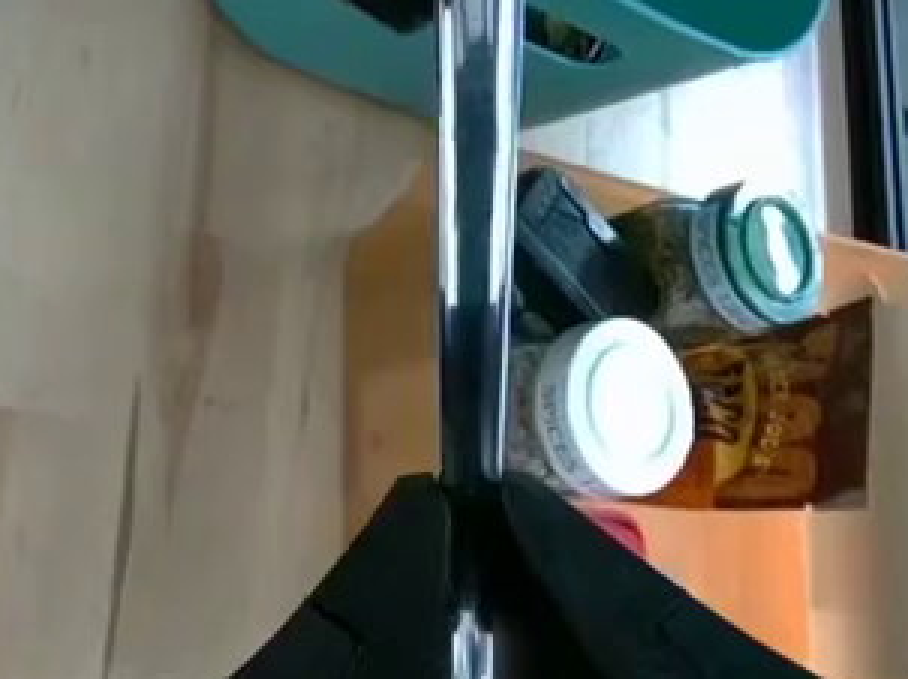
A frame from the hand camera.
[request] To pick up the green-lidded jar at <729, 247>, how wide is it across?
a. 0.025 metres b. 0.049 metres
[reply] b
